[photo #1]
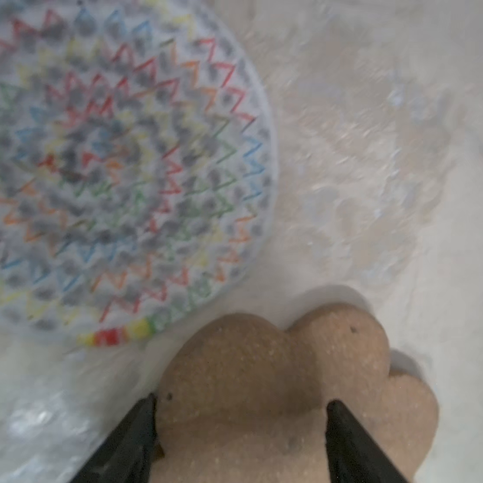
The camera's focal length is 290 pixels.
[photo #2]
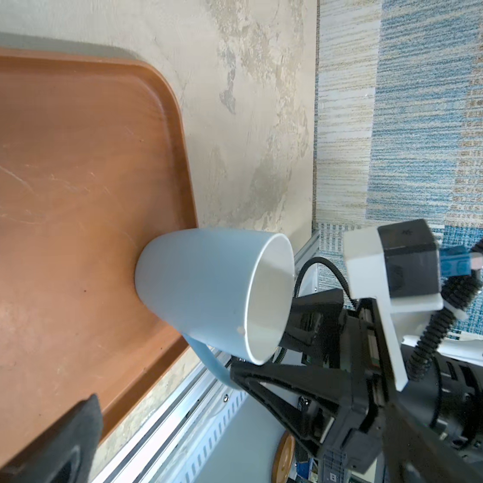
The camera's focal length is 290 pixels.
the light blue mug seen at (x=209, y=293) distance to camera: 18.1cm.
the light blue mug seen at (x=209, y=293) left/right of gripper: Left.
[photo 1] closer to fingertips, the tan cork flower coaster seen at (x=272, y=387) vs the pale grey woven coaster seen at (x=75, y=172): The tan cork flower coaster.
